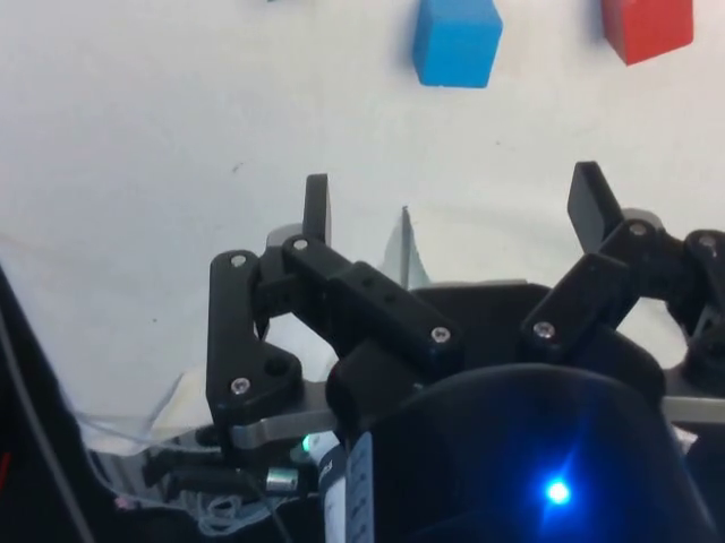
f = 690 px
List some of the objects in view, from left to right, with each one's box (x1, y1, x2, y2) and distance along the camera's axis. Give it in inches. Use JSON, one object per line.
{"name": "blue cube", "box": [413, 0, 503, 87], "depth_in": 18.8}
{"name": "red cube", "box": [600, 0, 693, 66], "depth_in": 19.0}

